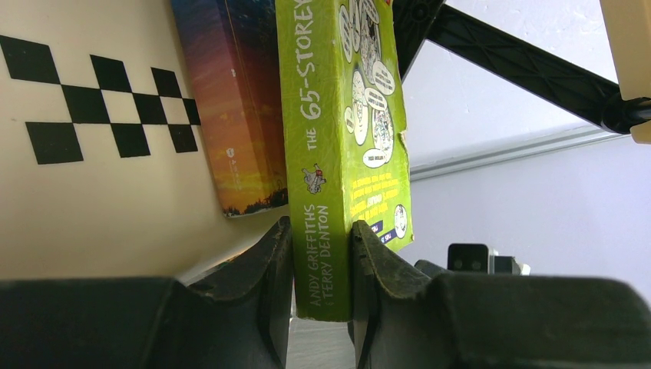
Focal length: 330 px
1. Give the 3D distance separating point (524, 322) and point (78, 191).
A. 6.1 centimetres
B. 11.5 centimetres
B.
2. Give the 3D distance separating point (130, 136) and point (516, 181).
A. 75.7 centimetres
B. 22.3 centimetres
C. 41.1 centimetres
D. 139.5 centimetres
A.
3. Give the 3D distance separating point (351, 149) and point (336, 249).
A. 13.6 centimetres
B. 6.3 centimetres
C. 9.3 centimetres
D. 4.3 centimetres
D.
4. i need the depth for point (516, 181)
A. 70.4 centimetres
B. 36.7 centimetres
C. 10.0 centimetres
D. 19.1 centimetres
A.
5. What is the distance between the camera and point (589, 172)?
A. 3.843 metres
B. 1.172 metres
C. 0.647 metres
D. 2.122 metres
C.
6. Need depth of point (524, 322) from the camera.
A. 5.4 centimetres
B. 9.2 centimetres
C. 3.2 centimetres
C.
